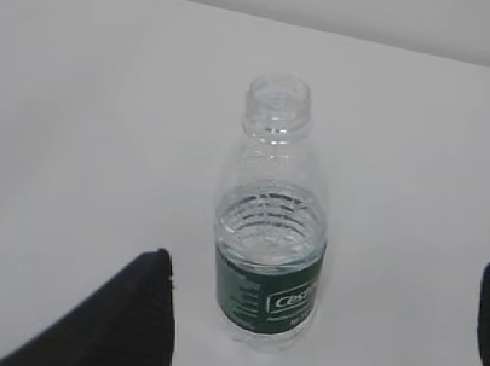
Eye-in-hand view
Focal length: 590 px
Ignore everything else; how wide is the bottle?
A. 2.0 cm
B. 3.3 cm
C. 5.6 cm
D. 9.4 cm

C

Checking: how far is the bottle from my camera right now?
A. 47.1 cm
B. 29.5 cm
C. 75.2 cm

B

